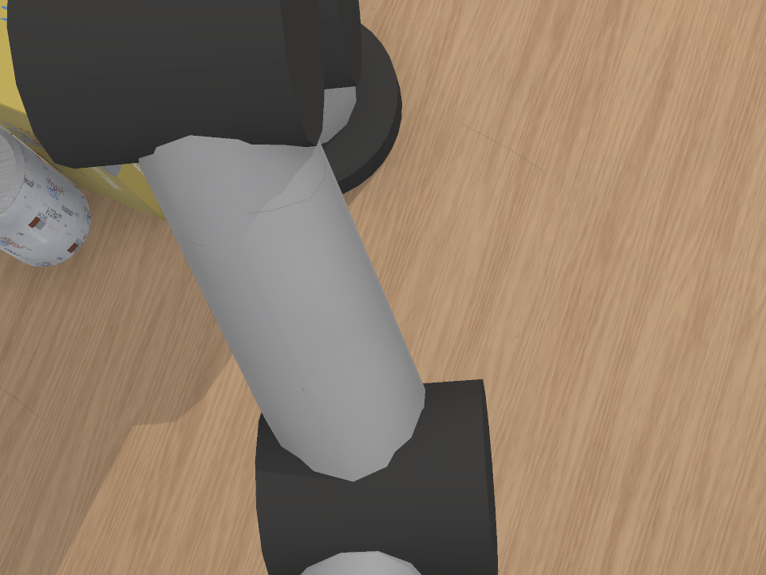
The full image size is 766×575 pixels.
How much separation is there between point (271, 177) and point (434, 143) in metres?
0.343

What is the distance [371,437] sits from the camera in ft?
1.852

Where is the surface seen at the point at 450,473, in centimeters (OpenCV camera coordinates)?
(3.2, 8.8, 56.7)

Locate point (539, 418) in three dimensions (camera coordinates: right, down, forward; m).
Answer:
(0.103, 0.086, 0.791)

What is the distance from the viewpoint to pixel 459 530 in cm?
56.8

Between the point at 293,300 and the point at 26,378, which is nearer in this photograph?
the point at 293,300

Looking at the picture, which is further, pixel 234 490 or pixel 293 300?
pixel 234 490

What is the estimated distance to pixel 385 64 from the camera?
0.822 metres

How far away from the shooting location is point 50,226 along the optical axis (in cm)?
80.1

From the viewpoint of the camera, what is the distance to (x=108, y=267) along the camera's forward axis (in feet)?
2.799

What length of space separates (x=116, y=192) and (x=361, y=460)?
0.341 m

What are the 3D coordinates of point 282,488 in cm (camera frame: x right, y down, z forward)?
(-4.8, 9.6, 57.5)

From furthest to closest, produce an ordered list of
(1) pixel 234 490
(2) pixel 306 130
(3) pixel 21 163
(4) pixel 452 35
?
(4) pixel 452 35
(1) pixel 234 490
(3) pixel 21 163
(2) pixel 306 130

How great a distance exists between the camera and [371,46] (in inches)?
32.54

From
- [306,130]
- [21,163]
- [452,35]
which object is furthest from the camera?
[452,35]

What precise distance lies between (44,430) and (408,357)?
1.163 feet

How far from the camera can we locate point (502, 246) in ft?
2.690

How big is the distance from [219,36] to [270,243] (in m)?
0.096

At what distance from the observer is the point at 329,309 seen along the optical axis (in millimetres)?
541

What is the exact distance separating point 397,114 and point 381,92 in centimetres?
2.0

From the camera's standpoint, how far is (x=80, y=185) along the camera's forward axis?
862mm

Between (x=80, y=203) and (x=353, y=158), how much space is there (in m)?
0.197

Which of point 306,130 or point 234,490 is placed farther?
point 234,490
